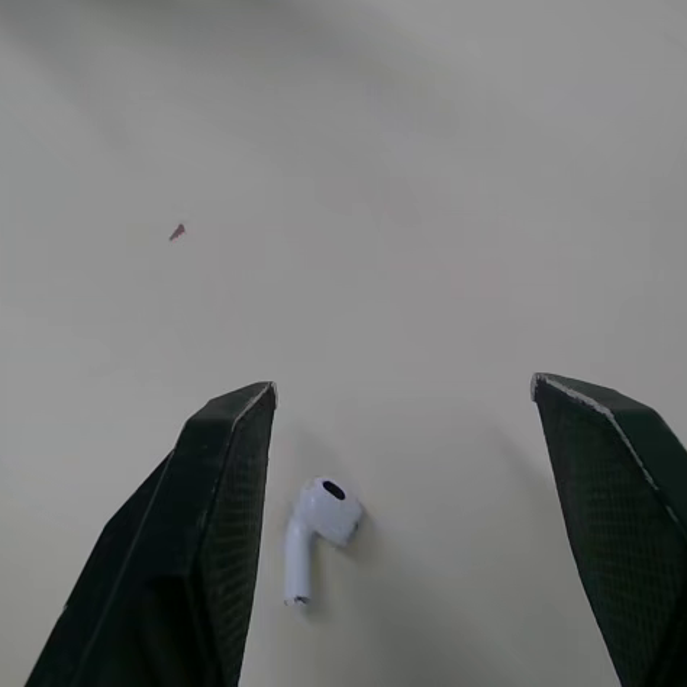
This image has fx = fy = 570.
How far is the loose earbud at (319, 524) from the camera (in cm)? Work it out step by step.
Real size: about 2.4 cm
Endpoints: (284, 577), (343, 489)
Apparent size = sqrt((343 - 284)^2 + (577 - 489)^2) = 106 px
Depth = focal length * real size / apparent size = 570 * 2.4 / 106 = 12.9 cm
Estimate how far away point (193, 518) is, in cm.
6.2
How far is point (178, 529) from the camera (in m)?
0.061
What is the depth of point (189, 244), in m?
0.177
